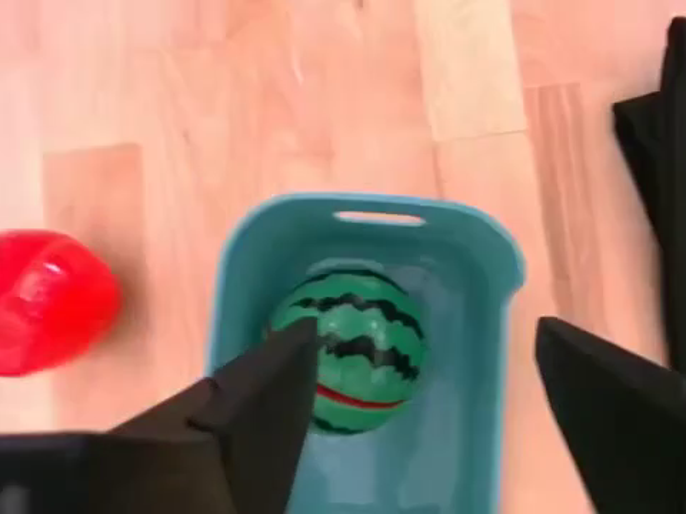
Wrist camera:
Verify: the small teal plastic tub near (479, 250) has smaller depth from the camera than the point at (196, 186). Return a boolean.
True

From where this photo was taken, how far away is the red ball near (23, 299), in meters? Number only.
0.176

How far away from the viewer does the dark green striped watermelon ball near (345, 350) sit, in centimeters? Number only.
15.5

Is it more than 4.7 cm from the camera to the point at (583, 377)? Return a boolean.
True

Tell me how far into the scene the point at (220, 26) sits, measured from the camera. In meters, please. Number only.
0.234

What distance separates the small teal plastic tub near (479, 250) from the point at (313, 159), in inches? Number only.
3.7

